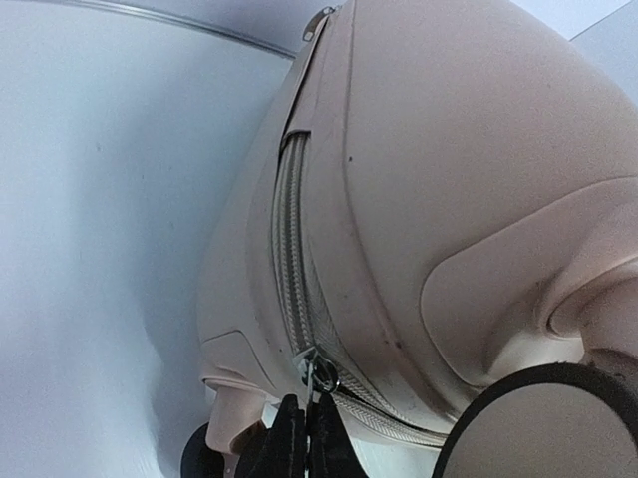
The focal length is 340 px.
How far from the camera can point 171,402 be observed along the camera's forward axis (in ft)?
0.537

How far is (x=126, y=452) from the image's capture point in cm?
13.3

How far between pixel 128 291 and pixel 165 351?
41mm

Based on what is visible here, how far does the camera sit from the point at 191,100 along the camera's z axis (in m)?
0.272

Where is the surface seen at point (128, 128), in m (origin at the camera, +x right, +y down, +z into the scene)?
(-0.134, -0.077, 0.217)

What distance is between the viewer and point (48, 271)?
0.483ft

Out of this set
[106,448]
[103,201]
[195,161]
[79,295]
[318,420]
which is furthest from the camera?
[195,161]

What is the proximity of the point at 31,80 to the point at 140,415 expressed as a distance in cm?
23.9

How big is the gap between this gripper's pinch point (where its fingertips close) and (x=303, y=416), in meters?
0.017

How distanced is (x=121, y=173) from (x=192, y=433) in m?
0.169

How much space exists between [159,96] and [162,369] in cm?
21.1

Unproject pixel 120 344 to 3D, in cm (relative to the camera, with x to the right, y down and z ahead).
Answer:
(-10.4, 6.0, 16.0)

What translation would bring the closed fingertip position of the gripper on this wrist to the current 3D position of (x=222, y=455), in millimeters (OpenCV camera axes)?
(-46, 67, 59)

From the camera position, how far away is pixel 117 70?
0.230 m

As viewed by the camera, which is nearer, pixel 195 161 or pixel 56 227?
pixel 56 227

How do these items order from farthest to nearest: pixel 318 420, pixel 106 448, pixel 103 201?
pixel 103 201 > pixel 106 448 > pixel 318 420

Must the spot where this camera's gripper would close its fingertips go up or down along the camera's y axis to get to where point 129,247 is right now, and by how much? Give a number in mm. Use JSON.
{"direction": "up", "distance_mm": 44}

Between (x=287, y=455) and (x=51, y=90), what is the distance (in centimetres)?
26.7

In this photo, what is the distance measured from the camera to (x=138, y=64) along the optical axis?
0.247 metres

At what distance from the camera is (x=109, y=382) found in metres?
0.146

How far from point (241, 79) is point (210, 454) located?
33.7 centimetres

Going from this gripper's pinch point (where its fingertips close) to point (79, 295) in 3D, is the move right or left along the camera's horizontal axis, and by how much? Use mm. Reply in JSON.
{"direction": "left", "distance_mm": 125}

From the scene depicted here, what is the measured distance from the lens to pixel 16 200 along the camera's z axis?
146 millimetres

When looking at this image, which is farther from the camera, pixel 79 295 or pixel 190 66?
pixel 190 66

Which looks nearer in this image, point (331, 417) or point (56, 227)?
point (331, 417)

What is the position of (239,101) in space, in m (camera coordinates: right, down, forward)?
(-0.069, -0.130, 0.313)

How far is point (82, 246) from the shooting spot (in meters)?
0.166
